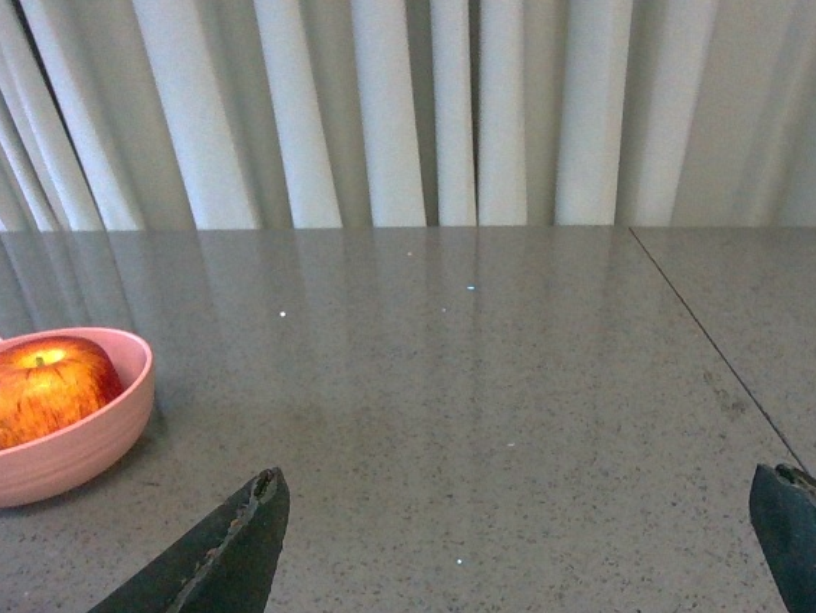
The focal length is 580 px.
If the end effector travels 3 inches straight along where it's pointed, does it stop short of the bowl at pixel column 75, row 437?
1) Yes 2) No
1) Yes
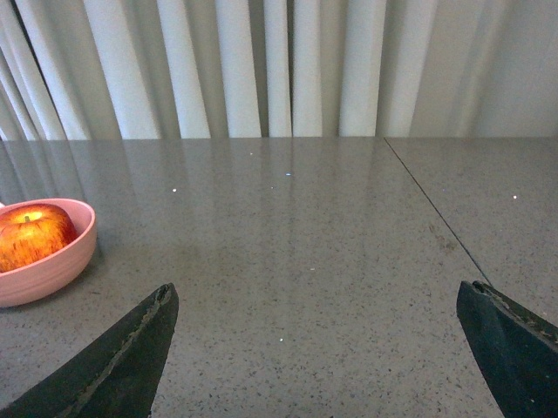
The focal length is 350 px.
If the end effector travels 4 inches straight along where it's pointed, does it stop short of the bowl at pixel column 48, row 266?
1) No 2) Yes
2) Yes
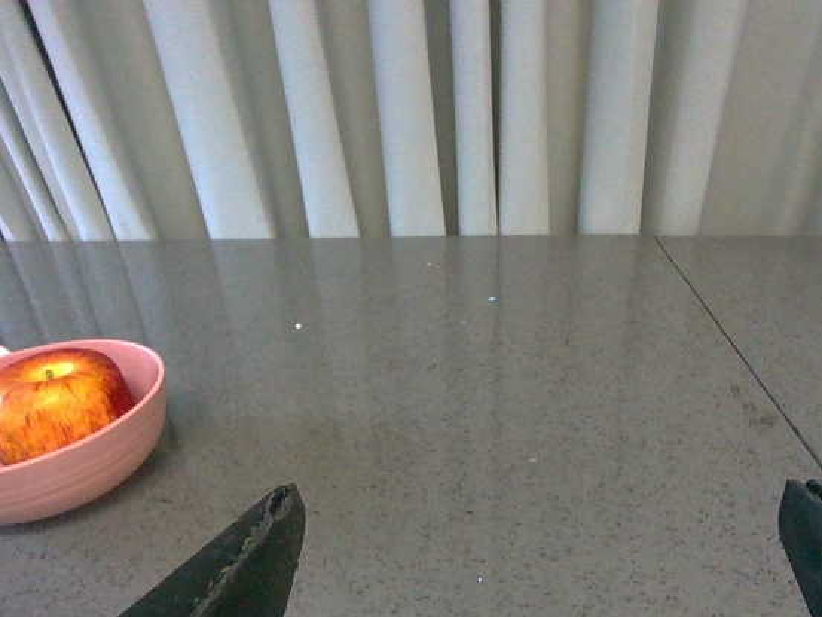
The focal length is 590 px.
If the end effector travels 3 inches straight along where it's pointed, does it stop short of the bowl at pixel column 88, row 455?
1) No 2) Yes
2) Yes
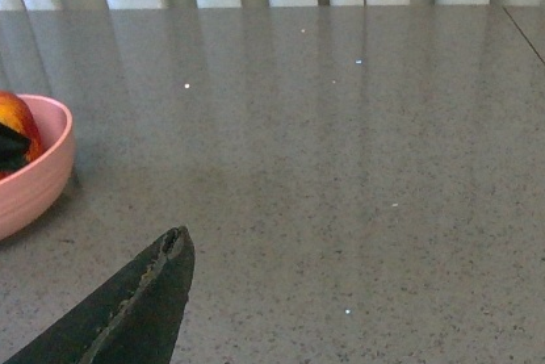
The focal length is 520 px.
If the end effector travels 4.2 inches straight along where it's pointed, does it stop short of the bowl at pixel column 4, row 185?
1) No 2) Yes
2) Yes
